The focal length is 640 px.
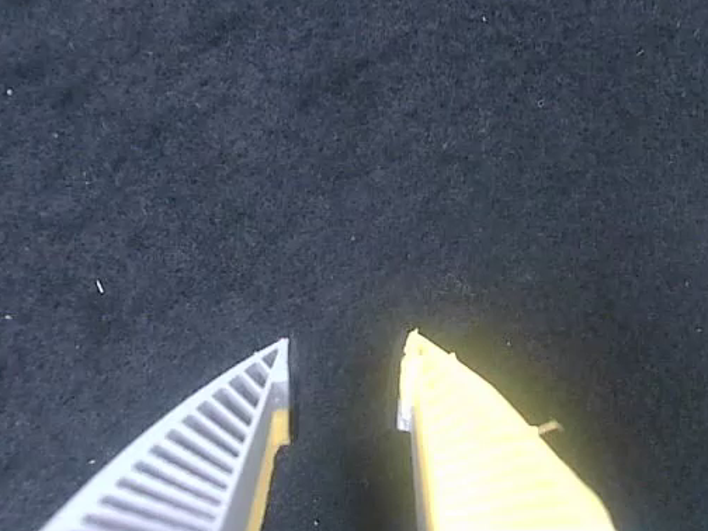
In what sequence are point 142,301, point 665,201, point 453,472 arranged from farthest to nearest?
1. point 665,201
2. point 142,301
3. point 453,472

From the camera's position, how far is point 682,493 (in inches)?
7.02

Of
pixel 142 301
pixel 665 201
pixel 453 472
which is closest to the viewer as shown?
pixel 453 472

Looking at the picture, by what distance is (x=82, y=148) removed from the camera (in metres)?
0.169

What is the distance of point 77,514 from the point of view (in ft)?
0.289

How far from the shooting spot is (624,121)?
0.635ft

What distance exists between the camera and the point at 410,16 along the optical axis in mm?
189

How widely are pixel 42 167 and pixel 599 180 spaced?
155 millimetres

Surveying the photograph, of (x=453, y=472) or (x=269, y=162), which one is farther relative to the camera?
(x=269, y=162)

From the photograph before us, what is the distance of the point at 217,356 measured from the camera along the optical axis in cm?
16.6

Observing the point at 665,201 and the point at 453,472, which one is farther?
the point at 665,201

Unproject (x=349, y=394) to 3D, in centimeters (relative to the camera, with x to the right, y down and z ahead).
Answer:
(-0.1, 3.4, 17.0)

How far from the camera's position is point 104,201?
168 mm

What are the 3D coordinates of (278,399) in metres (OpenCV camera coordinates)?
(-0.014, 0.026, 0.122)

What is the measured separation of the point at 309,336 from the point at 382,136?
6.0 centimetres

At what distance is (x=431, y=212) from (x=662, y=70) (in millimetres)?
88

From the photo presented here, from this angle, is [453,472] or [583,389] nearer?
[453,472]

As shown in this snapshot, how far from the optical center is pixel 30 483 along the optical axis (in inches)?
6.13

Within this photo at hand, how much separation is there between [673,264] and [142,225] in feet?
0.497

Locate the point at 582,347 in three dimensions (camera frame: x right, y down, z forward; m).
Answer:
(0.065, 0.023, 0.181)

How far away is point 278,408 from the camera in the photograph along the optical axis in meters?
0.122

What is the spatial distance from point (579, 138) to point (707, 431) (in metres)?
0.092

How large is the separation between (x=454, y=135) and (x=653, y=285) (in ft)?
0.240
